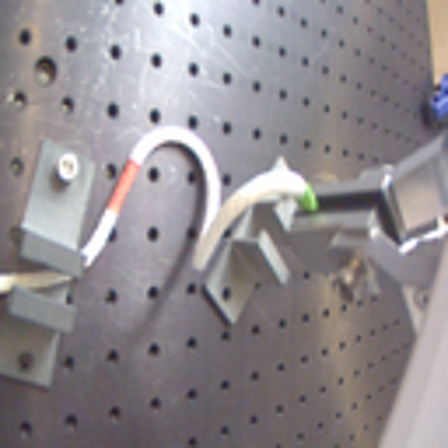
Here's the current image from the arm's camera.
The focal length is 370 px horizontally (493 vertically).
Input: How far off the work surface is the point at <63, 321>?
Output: 2.8 cm
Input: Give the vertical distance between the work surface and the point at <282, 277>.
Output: 2.9 cm
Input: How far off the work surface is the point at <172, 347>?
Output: 0.0 cm
